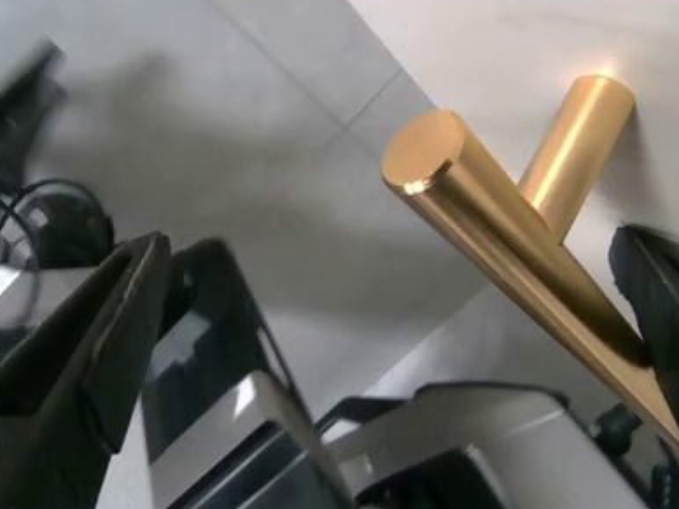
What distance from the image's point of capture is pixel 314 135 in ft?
2.164

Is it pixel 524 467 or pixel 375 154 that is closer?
pixel 524 467

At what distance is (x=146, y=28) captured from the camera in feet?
1.801

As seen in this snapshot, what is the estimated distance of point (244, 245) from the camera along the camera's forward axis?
0.726 metres

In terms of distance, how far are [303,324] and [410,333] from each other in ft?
0.580

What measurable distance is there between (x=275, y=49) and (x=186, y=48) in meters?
0.088

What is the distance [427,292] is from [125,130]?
1.561 ft

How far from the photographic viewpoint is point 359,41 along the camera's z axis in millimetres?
604

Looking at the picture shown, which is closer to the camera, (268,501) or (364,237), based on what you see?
(268,501)

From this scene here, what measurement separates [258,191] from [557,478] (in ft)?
1.431

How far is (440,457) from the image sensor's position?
0.543m

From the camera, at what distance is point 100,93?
1.885ft

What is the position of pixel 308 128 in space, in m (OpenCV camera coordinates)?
(-0.035, -0.142, 0.652)

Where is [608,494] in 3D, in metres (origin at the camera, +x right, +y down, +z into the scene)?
(0.213, 0.190, 0.448)

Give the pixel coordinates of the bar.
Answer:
(492,245)

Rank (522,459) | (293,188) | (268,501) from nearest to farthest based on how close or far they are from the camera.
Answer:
(268,501)
(522,459)
(293,188)

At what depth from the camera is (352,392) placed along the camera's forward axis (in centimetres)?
96.1

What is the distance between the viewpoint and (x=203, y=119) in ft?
2.022
